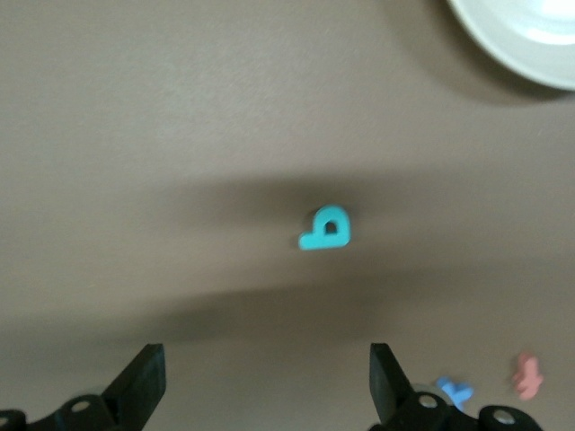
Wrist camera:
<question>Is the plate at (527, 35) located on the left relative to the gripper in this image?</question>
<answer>no</answer>
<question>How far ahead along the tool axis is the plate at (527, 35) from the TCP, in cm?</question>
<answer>5.3 centimetres</answer>
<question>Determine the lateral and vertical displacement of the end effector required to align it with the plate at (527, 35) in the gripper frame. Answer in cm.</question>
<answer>right: 14.9 centimetres and up: 16.6 centimetres</answer>
